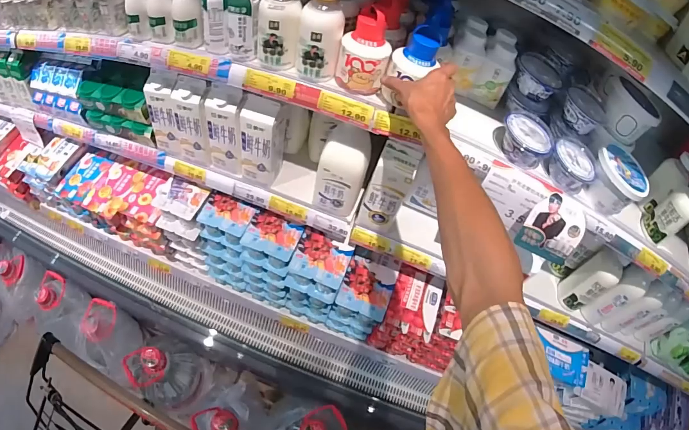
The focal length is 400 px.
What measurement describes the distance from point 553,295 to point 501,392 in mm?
806

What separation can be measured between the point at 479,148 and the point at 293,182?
17.33 inches

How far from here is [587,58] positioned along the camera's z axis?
0.73 metres

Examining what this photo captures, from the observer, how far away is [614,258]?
0.74 metres

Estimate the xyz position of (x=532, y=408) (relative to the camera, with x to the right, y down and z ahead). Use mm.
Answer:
(128, 121, 216)

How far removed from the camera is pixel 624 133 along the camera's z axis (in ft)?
1.94

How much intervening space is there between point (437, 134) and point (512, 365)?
0.978 feet

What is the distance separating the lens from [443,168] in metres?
0.44

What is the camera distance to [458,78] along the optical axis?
25.12 inches

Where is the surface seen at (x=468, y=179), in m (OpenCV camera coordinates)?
(0.134, -0.041, 0.412)

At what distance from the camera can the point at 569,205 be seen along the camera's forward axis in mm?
586

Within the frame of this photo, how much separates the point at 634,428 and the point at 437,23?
153.0 centimetres

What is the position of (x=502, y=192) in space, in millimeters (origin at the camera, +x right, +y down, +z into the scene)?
(271, -45, 637)

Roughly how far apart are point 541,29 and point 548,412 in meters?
0.81

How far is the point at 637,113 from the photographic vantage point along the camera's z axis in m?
0.55

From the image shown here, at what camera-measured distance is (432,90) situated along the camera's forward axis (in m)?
0.52

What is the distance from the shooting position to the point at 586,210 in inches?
24.20
